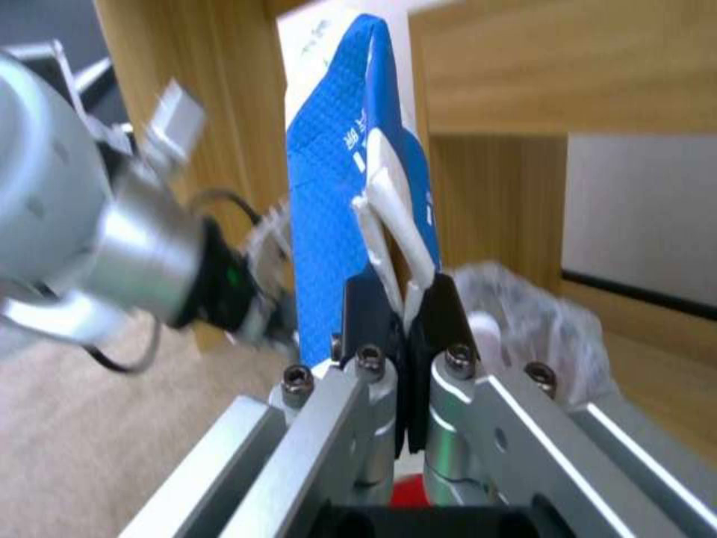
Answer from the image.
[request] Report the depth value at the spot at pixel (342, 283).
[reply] 5.1 inches
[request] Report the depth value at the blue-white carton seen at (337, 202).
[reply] 5.3 inches
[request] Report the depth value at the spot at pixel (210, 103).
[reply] 33.2 inches
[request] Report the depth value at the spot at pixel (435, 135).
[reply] 15.5 inches
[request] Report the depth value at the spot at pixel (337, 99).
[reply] 5.4 inches
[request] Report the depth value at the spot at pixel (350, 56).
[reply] 5.2 inches
